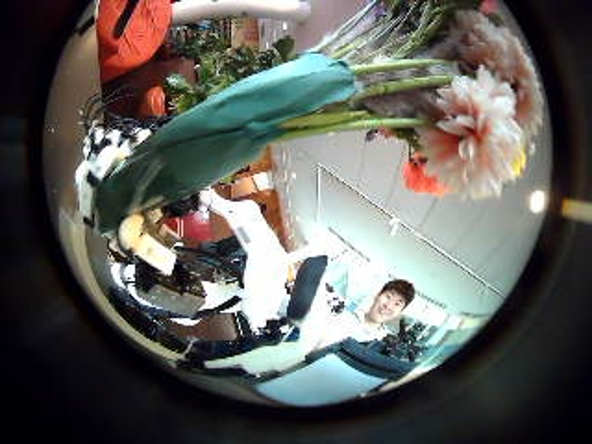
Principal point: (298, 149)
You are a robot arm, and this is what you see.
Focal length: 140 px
Operator: Estimate the distance from the camera to point (208,69). Use cm. Answer in JSON.
Robot: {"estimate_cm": 81.0}
